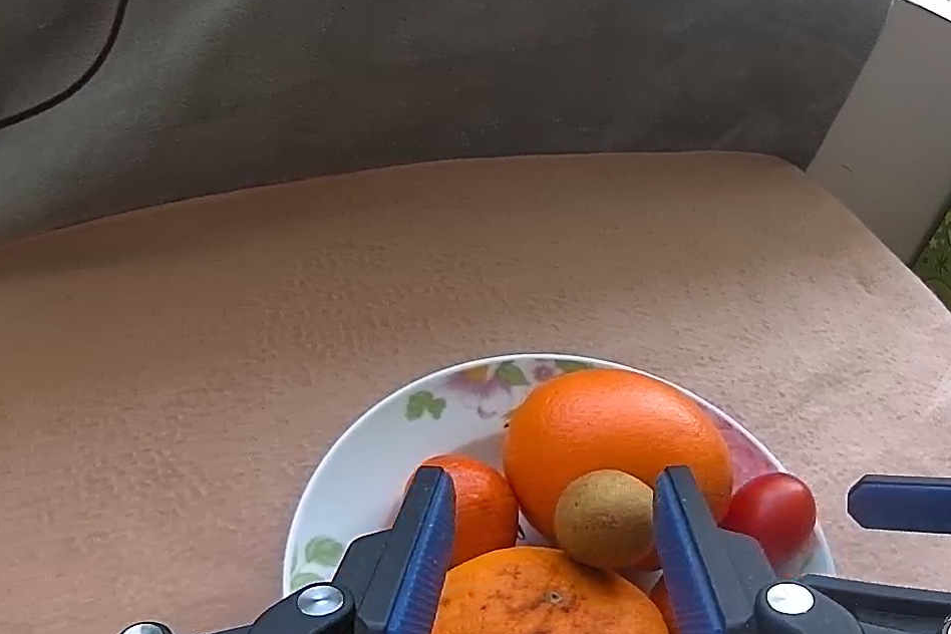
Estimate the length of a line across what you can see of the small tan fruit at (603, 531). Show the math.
True size ≈ 2.5 cm
Endpoints: (603, 469), (603, 567)
Size in the image = 567 − 469 = 98 px
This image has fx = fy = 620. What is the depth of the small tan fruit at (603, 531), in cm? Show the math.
Distance = focal length × true size ÷ size in the image = 620 × 2.5 ÷ 98 = 15.8 cm
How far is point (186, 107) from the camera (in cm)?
23.1
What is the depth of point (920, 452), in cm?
28.1
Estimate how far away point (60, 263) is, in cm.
23.8
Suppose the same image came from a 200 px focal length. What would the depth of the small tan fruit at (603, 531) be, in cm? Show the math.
Distance = focal length × true size ÷ size in the image = 200 × 2.5 ÷ 98 = 5.1 cm
